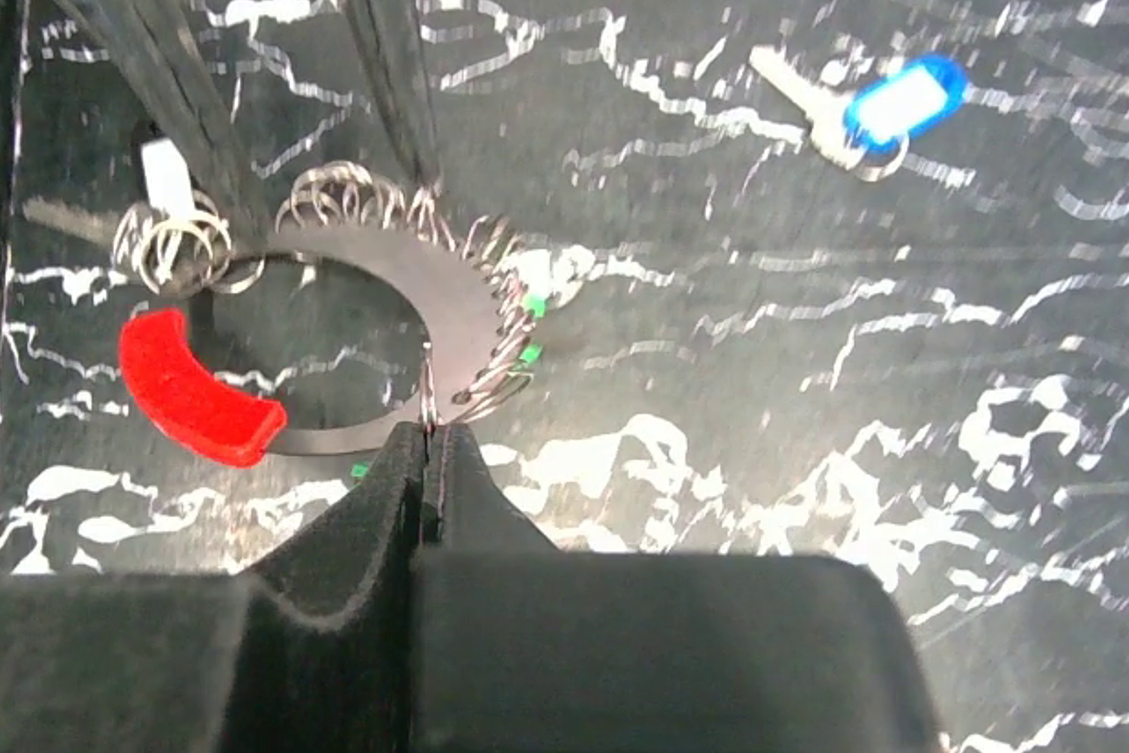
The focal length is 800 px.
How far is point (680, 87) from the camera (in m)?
0.276
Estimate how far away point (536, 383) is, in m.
0.254
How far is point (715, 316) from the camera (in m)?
0.261
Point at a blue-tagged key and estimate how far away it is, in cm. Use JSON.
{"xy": [909, 99], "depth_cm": 27.5}
